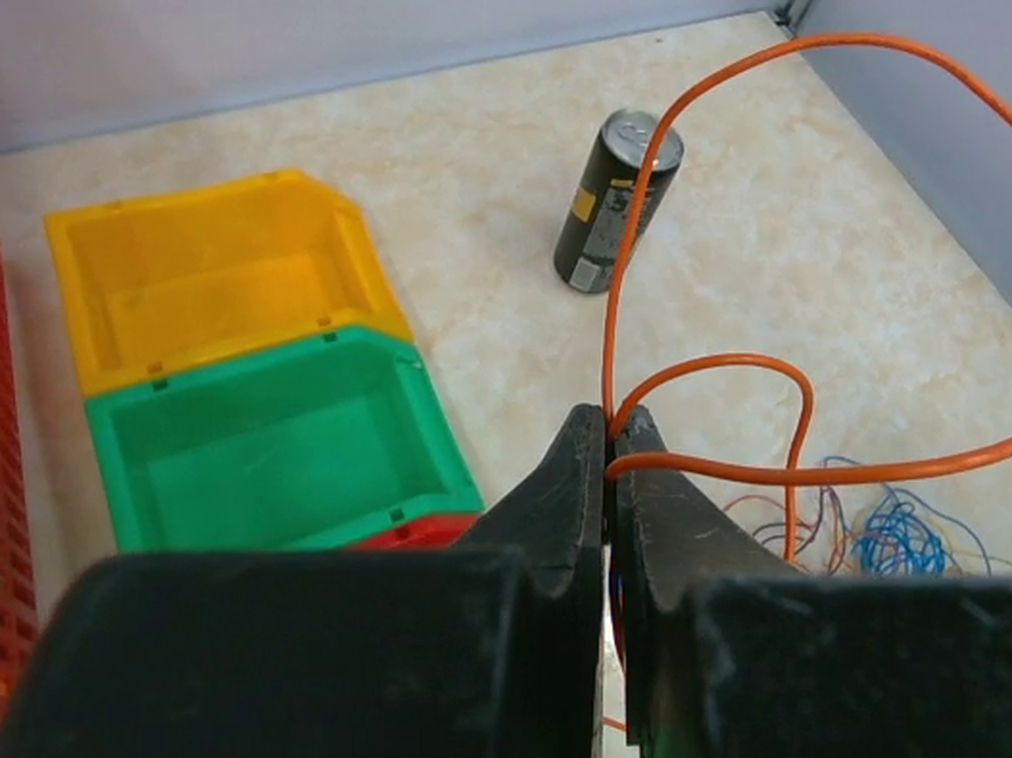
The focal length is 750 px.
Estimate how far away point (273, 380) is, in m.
0.428
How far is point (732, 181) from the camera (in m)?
0.700
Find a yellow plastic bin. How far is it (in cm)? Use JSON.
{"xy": [200, 277], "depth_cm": 50.3}
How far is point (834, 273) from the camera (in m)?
0.679
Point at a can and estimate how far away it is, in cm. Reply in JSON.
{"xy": [592, 231], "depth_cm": 52.4}
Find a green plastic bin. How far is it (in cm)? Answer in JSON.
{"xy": [312, 442], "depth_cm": 47.2}
